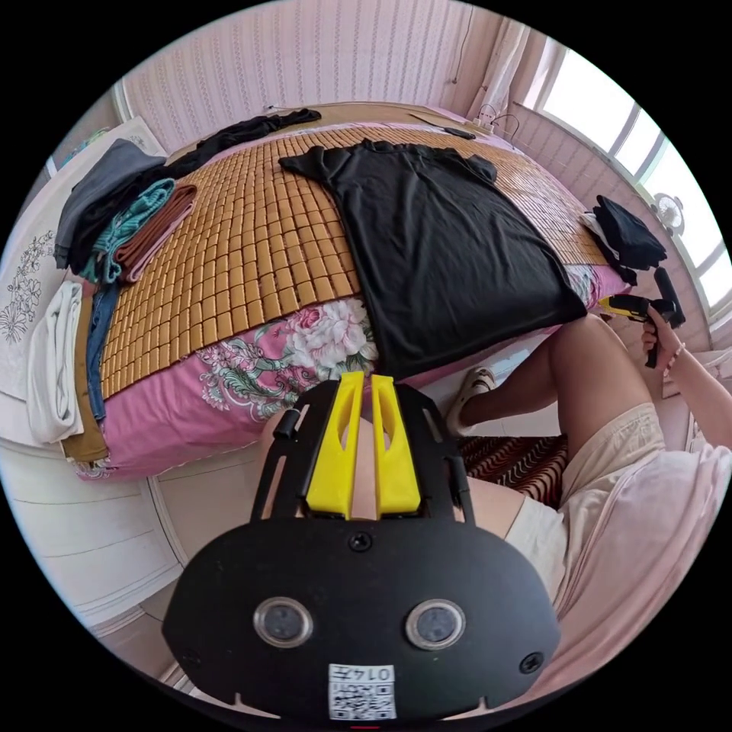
If I drew a straight line from pixel column 350, row 247 to pixel column 231, row 282, how long would it be in cm?
19.7 centimeters.
Pixel column 350, row 247 is how far from the camera in cm?
30.5 centimeters.
Camera distance of pixel column 298, row 338 in cm?
26.9 centimeters.
How far do you reckon pixel column 352, row 333 is from pixel column 298, row 338 in cm?
7.1 centimeters.
